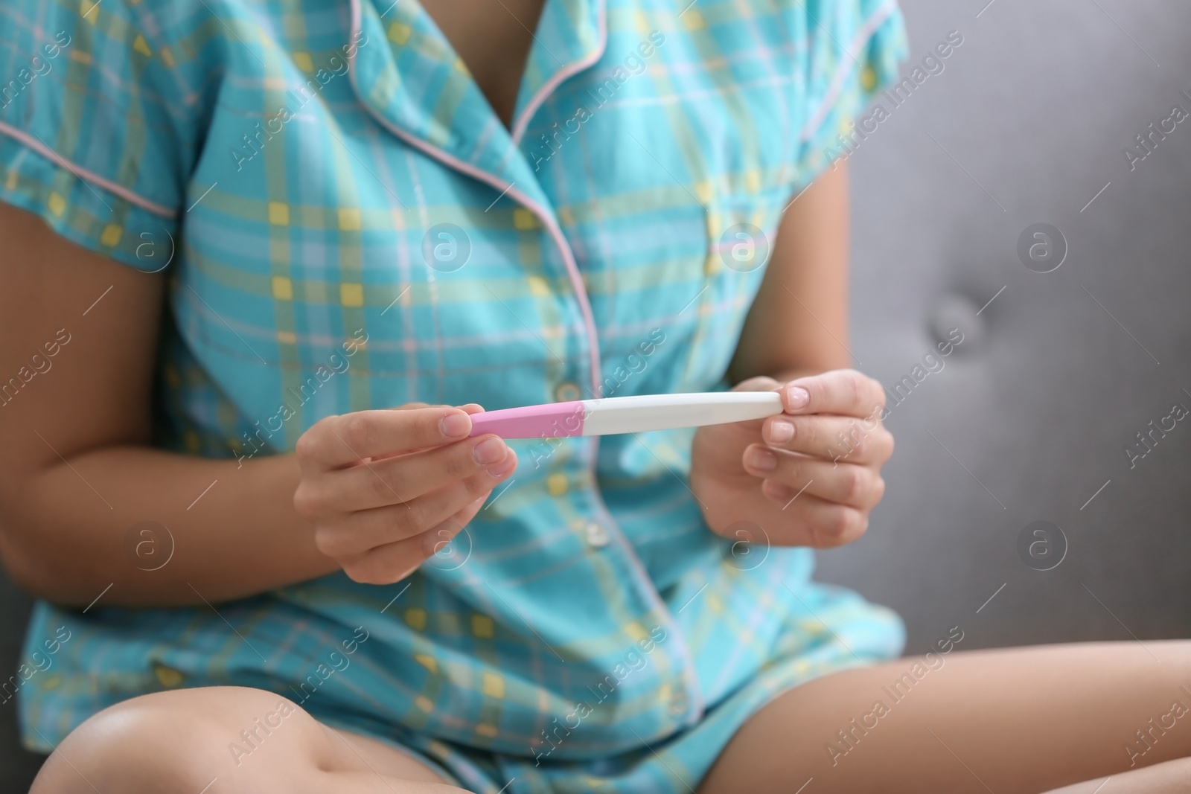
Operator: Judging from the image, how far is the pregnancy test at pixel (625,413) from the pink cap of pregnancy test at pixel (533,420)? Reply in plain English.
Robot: The real-world distance between the pregnancy test at pixel (625,413) and the pink cap of pregnancy test at pixel (533,420) is approximately 3.8 centimetres.
